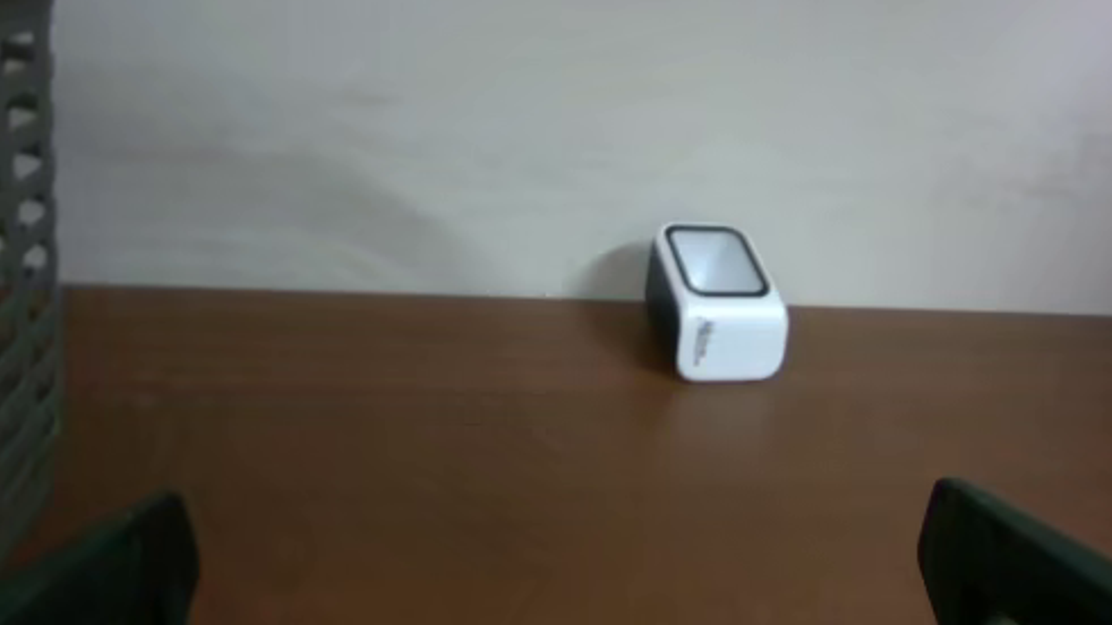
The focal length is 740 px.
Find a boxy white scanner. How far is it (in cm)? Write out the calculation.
Location: (714, 304)
Edges: (648, 303), (784, 303)
Size in pixels = 784 − 648 = 136 px
True size ≈ 11.1 cm
Depth = focal length × true size / size in pixels = 740 × 11.1 / 136 = 60.4 cm
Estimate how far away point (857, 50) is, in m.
0.633
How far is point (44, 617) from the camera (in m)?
0.068
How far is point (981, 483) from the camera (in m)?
0.491
